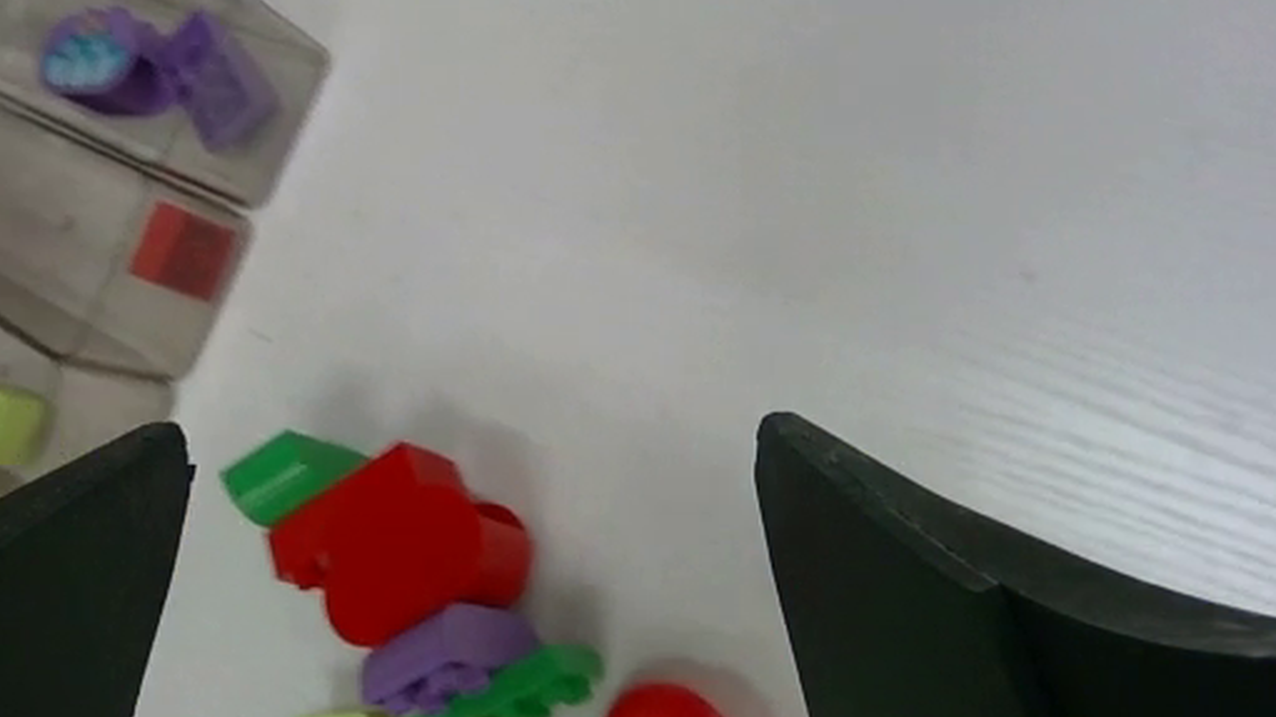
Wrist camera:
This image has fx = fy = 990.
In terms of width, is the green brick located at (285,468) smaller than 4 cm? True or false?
true

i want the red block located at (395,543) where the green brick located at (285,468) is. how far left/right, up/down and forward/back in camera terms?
3.9 cm left, 2.1 cm up, 1.8 cm forward

